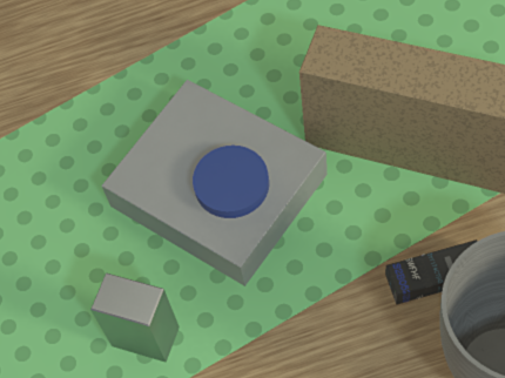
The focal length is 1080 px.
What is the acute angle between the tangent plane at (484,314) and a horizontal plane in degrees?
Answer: 73
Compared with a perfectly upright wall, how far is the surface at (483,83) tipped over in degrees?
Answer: 90
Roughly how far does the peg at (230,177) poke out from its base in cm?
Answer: 0.9
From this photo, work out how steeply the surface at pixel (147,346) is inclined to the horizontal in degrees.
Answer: 90
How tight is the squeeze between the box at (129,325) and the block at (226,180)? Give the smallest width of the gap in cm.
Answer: 4.5
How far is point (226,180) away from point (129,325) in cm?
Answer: 11.6
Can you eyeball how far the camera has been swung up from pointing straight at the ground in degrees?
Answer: 30
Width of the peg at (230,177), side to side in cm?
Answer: 4.8
